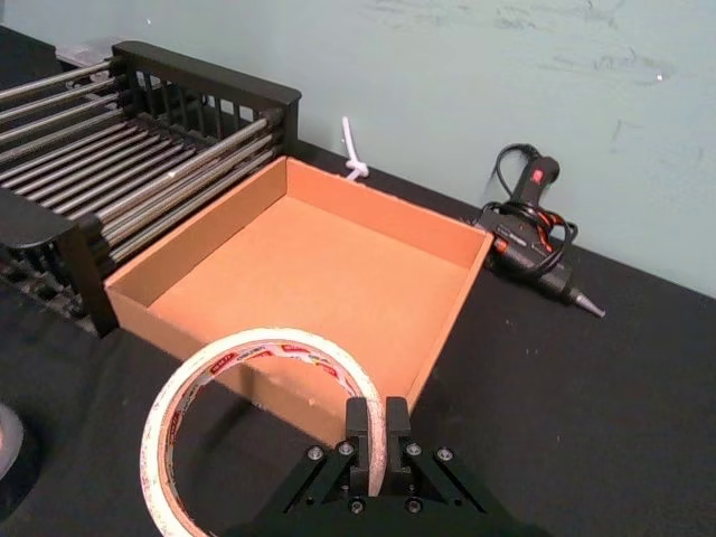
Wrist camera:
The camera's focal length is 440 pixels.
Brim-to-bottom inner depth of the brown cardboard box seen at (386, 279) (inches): 1.4
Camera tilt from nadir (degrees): 48
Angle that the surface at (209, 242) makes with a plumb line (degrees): 1
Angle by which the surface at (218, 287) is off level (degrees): 1
